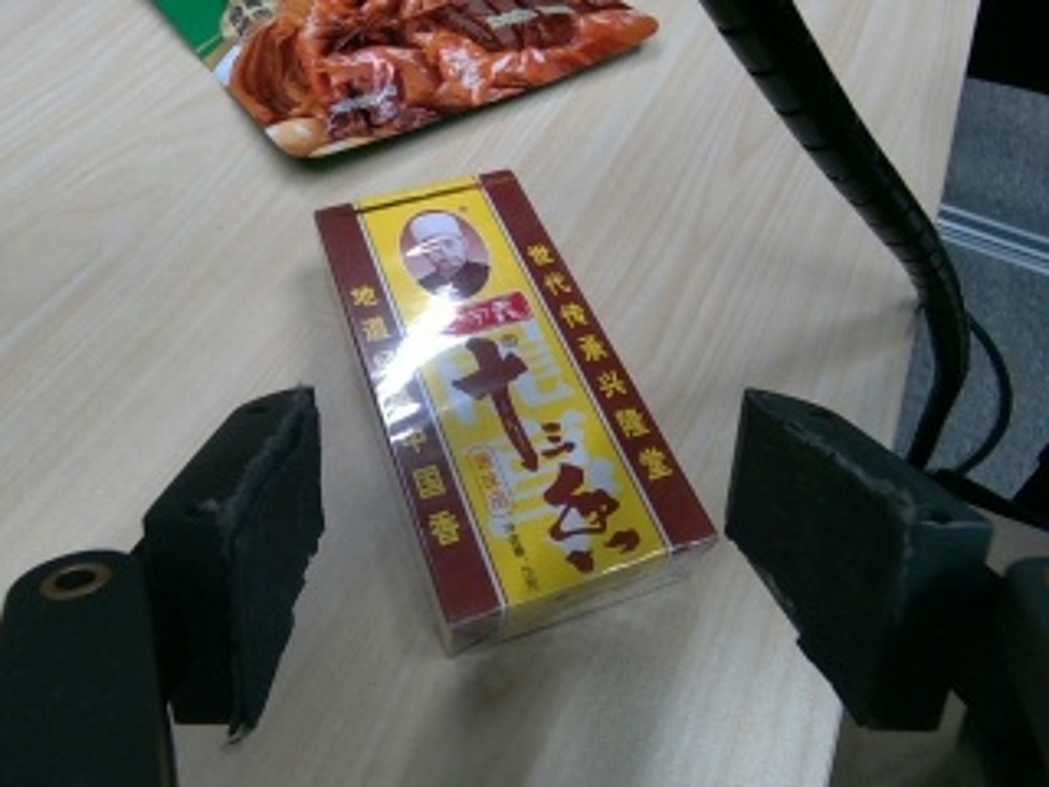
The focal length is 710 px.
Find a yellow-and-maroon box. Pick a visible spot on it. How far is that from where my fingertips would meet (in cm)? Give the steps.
Where the fingertips would meet: at (526, 441), depth: about 11.4 cm
Yellow-and-maroon box: at (555, 506), depth: about 14.8 cm
Forward = object depth - fingertip depth = 14.8 - 11.4 = 3.4 cm
Right of the fingertips: about 0.9 cm
Down from the fingertips: about 1.6 cm
Total distance = sqrt(forward^2 + right^2 + down^2) = sqrt(3.4^2 + 0.9^2 + 1.6^2) = 3.9 cm
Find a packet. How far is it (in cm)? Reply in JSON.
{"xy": [345, 73], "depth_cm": 25.1}
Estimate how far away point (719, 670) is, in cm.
15.4
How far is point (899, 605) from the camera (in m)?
0.069
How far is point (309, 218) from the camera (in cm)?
22.7
